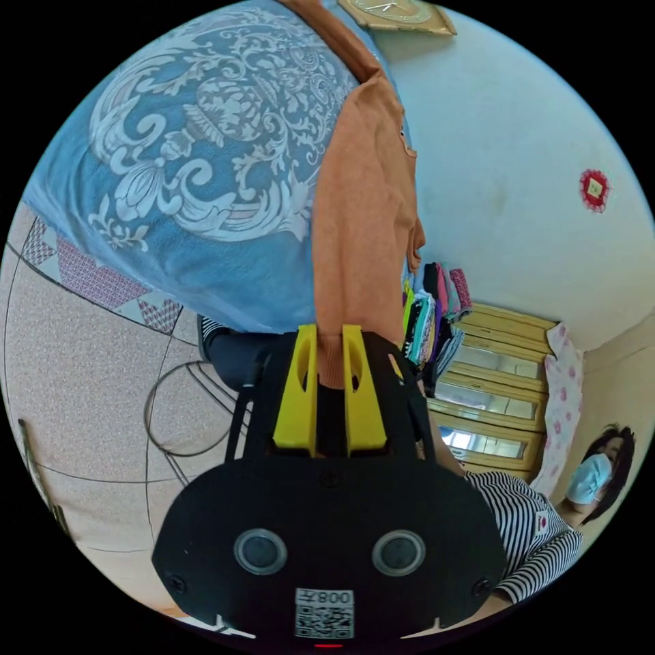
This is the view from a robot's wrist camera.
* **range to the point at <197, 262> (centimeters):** 15.3
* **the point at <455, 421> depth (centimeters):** 177.6
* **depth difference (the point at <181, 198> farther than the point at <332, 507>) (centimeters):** 5.5
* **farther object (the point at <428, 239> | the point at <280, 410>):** point at <428, 239>
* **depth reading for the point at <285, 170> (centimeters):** 16.9
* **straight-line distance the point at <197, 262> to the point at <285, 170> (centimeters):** 14.2
